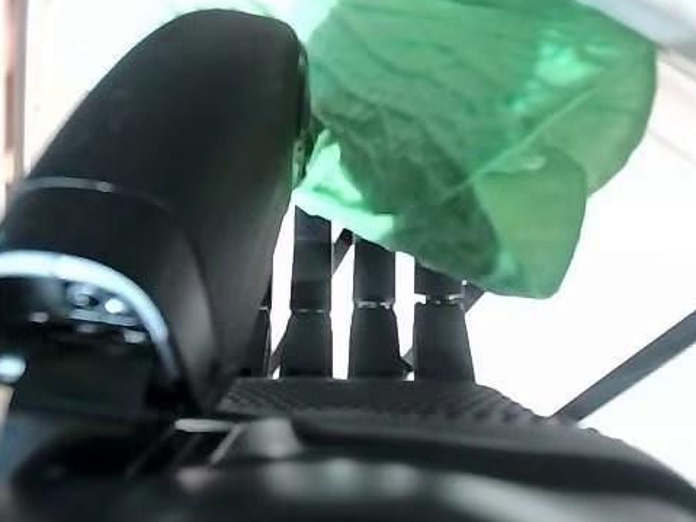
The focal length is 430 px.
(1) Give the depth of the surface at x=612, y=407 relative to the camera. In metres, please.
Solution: Approximately 0.230 metres.
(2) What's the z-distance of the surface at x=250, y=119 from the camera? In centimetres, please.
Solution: About 6.9 centimetres.
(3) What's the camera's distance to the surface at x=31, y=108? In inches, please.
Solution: Depth: 10.9 inches.
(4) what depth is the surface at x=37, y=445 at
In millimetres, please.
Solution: It's roughly 49 millimetres from the lens.
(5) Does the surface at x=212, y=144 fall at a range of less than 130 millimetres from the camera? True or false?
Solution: true
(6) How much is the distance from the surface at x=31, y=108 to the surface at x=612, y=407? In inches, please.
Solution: I'd say 15.1 inches.
